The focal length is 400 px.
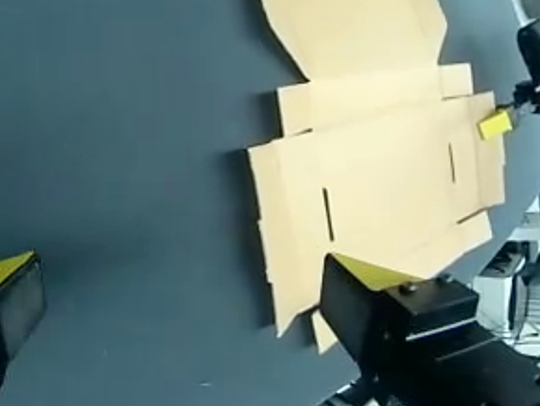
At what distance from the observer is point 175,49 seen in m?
0.250

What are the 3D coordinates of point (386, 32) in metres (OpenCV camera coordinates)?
(0.130, -0.170, 0.373)

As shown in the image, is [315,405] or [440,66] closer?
[315,405]

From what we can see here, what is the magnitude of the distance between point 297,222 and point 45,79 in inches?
8.19

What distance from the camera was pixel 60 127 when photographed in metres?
0.210

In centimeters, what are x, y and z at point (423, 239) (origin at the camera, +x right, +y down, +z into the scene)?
(16.5, 4.4, 39.8)

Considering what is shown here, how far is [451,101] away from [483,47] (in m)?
0.181

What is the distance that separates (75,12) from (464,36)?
1.656 ft

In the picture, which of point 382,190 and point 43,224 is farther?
point 382,190

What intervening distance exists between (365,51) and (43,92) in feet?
0.948

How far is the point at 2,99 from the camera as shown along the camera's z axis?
188 millimetres

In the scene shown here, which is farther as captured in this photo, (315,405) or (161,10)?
(315,405)

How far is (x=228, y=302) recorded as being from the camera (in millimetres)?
275

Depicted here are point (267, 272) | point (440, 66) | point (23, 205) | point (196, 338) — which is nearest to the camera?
point (23, 205)

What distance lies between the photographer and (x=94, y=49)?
0.719ft

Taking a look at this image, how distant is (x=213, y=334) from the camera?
0.269m

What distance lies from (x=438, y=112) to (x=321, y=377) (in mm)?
305

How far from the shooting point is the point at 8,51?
0.188m

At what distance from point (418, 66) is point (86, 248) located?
377 millimetres

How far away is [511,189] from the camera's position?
54.0 centimetres

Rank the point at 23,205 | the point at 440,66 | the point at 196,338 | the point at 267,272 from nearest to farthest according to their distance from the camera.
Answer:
the point at 23,205 < the point at 196,338 < the point at 267,272 < the point at 440,66

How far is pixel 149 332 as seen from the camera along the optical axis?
0.244 meters

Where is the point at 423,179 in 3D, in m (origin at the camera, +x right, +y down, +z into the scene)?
(0.165, -0.018, 0.398)
